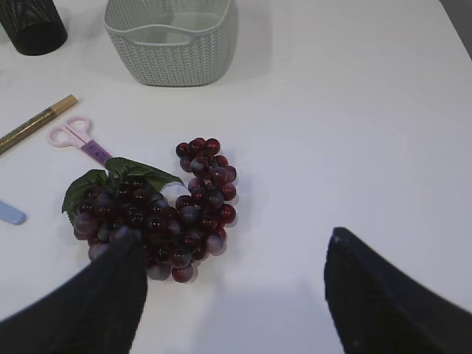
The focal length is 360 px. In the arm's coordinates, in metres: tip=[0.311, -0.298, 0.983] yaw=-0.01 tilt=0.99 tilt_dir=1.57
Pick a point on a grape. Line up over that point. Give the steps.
Grape: at (158, 214)
Going straight down, the gripper lands at: (233, 331)
Offset right in the image ≈ -0.064 m
Offset up in the image ≈ 0.086 m
Image right, in the arm's axes = (cos(yaw), sin(yaw)) = (cos(-0.01), sin(-0.01)) = (1.000, -0.010)
Image up, in the arm's axes = (-sin(yaw), cos(yaw)) = (0.010, 1.000)
Move = offset right * image right + offset up * image up = -0.064 * (1.000, -0.010) + 0.086 * (0.010, 1.000) = (-0.063, 0.087) m
Target = tip + move = (0.311, -0.298) + (-0.063, 0.087) = (0.248, -0.211) m
Length of the move = sqrt((-0.063)^2 + 0.087^2) = 0.107 m
Lined up before moving (within 0.02 m)? 0.107 >= 0.02, so no
